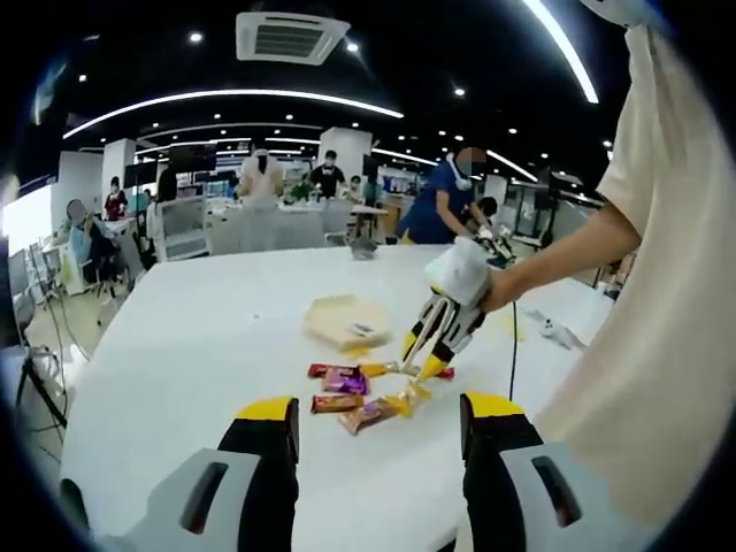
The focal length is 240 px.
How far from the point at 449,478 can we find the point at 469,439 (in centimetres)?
27.0

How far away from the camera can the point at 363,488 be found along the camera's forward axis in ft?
0.748

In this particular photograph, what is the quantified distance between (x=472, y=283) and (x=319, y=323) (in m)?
0.395

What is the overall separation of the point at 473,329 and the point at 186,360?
0.525m

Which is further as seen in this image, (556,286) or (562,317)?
(556,286)

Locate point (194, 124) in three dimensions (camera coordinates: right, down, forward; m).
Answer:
(-4.037, -3.579, 3.450)

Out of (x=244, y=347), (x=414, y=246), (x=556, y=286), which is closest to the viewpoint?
(x=244, y=347)

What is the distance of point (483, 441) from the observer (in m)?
0.068

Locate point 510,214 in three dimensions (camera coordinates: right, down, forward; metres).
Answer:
(3.298, -1.698, 5.134)

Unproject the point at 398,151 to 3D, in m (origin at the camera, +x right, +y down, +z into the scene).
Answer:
(0.603, -3.373, 5.536)

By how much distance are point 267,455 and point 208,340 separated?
0.509m

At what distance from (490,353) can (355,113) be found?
5.678m

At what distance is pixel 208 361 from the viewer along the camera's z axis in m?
0.385

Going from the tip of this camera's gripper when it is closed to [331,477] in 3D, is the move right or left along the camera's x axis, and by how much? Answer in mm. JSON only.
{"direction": "left", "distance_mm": 52}

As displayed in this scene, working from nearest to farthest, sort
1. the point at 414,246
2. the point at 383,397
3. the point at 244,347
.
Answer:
the point at 383,397 < the point at 244,347 < the point at 414,246

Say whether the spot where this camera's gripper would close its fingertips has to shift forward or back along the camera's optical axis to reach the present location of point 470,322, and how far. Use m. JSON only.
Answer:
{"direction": "forward", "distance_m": 0.178}

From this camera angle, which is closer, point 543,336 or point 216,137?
point 543,336

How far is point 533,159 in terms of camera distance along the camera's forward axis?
4.465m

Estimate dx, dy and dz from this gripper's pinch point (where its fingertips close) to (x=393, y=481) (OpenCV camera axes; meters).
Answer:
(0.027, 0.206, 0.117)

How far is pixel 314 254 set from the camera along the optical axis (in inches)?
43.35

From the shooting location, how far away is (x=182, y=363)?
13.99 inches

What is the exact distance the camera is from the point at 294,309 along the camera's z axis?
0.624 m

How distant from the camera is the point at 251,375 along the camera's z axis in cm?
38.2

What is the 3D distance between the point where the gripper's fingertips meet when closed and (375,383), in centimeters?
31.9

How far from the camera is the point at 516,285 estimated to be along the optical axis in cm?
30.2

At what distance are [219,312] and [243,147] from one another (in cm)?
633.4

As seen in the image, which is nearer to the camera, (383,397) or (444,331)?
(444,331)
